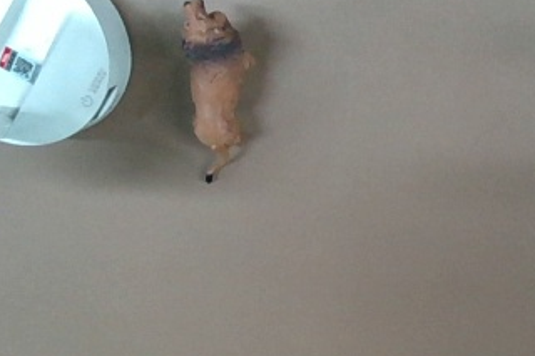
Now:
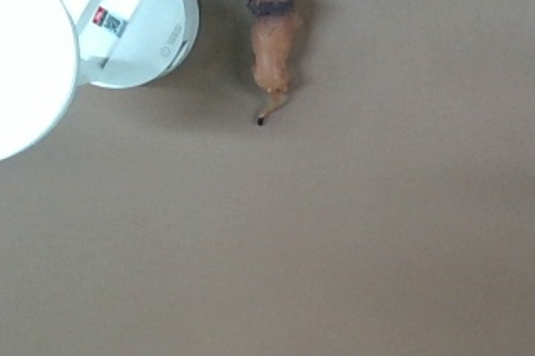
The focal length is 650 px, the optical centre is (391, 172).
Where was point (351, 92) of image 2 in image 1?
[317, 142]
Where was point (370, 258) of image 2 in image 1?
[344, 332]
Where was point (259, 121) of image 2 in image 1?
[208, 177]
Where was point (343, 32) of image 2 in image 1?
[306, 71]
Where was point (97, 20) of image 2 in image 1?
[4, 63]
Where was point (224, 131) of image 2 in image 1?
[167, 189]
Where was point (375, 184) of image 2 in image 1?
[348, 248]
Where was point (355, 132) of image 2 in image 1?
[323, 189]
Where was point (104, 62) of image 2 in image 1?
[14, 114]
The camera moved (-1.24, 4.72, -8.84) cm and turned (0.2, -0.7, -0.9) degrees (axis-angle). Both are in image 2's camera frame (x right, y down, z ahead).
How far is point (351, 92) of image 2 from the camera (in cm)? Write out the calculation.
Match in image 1: (317, 142)
Lens distortion: small
Without the rotation = (317, 142) rotated by (-0.2, 0.7, 0.9) degrees = (326, 143)
Parallax in y = 143 - 92 = 51 px
Pixels from centre = 143 - 172 = -29 px
Depth = (focal length · move down - pixels from centre · move ahead) / parallax = (650 · 4.72 - (-29) · (-8.84)) / 51 = (3068 - 256.36) / 51 = 2811.64 / 51 = 55.1 cm
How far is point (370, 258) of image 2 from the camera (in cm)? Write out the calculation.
Match in image 1: (344, 332)
Lens distortion: small
Without the rotation = (344, 332) rotated by (-0.2, 0.7, 0.9) degrees = (349, 334)
Parallax in y = 334 - 258 = 76 px
Pixels from centre = 334 - 172 = 162 px
Depth = (focal length · move down - pixels from centre · move ahead) / parallax = (650 · 4.72 - 162 · (-8.84)) / 76 = (3068 - (-1432.08)) / 76 = 4500.08 / 76 = 59.2 cm
